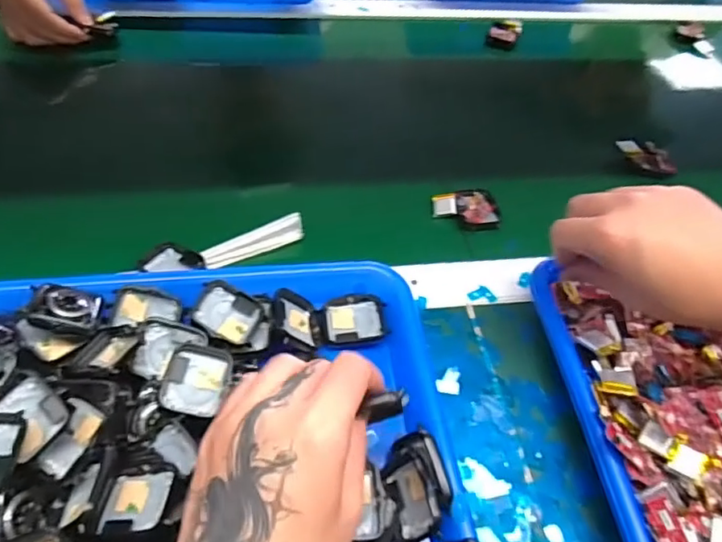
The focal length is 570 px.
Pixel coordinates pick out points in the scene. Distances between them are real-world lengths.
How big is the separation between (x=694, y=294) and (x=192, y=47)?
94.8 cm

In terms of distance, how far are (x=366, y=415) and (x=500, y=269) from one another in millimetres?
212

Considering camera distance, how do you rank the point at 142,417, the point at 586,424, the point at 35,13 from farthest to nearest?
1. the point at 35,13
2. the point at 586,424
3. the point at 142,417

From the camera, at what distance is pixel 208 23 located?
0.69m

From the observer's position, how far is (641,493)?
13.21 inches

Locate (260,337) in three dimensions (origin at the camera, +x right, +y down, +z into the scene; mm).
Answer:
(-67, 44, 384)

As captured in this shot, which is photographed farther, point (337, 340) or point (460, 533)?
point (337, 340)

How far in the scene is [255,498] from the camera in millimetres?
240

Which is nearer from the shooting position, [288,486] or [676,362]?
[288,486]

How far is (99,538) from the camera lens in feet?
0.95

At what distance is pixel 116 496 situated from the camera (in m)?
0.30

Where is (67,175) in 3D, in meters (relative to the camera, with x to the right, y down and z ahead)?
(-0.574, -0.188, 1.088)

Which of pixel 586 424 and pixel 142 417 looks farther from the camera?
pixel 586 424

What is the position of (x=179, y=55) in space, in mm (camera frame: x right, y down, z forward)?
(-335, -396, 1019)

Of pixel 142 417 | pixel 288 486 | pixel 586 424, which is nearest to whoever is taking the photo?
pixel 288 486

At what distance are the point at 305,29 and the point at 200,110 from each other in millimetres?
410

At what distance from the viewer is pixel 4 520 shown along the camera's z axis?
27.4 centimetres

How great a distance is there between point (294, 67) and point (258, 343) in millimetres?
772

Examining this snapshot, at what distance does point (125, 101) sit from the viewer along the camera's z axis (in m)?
1.04

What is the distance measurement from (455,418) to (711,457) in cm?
14.6

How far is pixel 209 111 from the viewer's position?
1058mm

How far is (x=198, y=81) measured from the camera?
3.415 feet

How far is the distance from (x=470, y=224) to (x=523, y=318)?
0.09 metres
